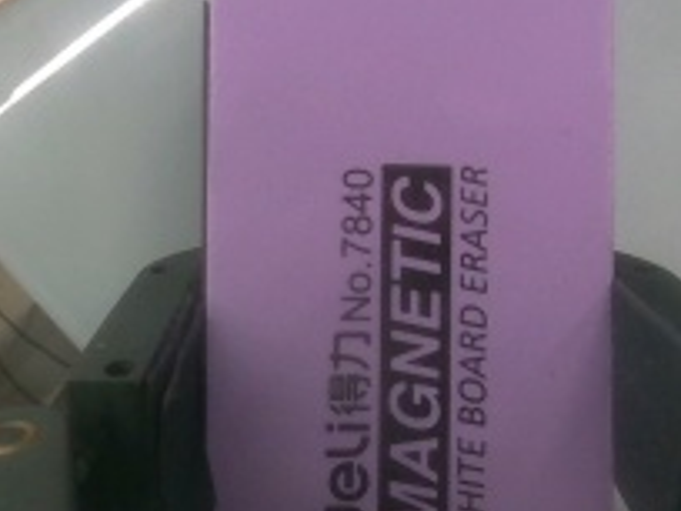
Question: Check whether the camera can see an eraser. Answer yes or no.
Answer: Yes.

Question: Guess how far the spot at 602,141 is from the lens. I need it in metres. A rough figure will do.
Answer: Roughly 0.09 metres.

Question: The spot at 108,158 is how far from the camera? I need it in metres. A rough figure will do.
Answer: Roughly 0.11 metres.

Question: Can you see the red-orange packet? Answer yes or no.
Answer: No.

